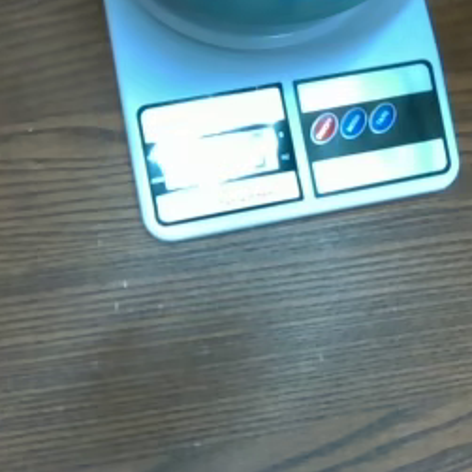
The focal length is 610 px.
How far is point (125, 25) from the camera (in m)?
0.283
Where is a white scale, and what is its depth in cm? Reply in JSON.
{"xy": [288, 119], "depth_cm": 28.6}
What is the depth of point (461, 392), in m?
0.293
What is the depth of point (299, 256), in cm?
29.6
